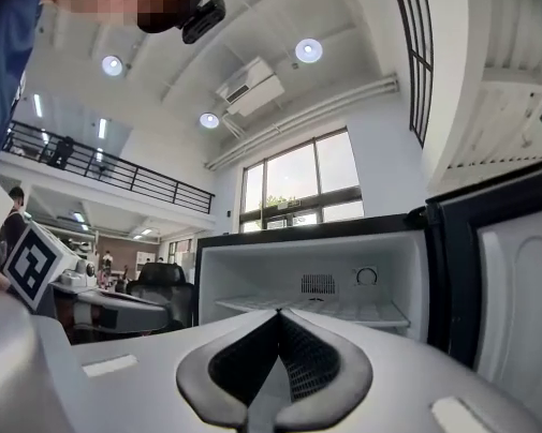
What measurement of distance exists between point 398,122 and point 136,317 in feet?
13.94

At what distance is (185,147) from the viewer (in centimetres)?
494.8

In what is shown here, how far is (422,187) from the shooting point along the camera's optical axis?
2149 millimetres

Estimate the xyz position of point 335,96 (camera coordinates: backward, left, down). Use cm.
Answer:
(-323.0, -146.2, -284.0)

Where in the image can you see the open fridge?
[309,283]

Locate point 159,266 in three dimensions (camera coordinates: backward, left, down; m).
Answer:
(-1.032, 0.824, 0.350)

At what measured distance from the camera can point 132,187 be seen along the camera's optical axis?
363.3 cm

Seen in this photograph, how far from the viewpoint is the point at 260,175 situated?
201.91 inches

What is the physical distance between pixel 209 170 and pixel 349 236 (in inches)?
246.74

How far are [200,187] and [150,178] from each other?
1.66 metres

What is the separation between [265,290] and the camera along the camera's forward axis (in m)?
0.45

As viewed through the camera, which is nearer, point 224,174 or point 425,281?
point 425,281

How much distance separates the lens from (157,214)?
4152mm

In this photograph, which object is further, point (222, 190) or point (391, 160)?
point (222, 190)

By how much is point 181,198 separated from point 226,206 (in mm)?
1451

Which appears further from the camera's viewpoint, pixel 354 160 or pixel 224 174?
pixel 224 174

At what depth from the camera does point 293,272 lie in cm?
42.1

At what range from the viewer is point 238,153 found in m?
5.24
